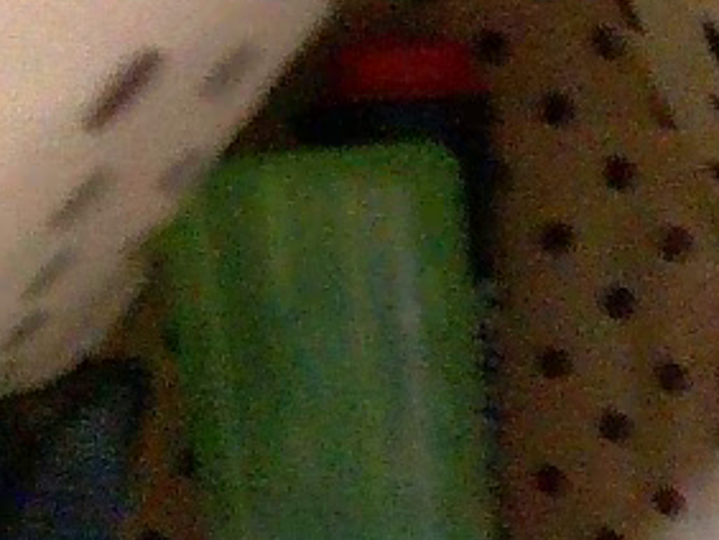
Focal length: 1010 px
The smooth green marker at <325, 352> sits 10.1 centimetres from the camera.
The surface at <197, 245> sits 10.1 centimetres from the camera.
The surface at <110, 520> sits 9.0 centimetres from the camera.
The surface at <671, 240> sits 11.5 centimetres from the camera.
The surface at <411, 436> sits 10.1 centimetres from the camera.
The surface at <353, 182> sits 9.5 centimetres from the camera.
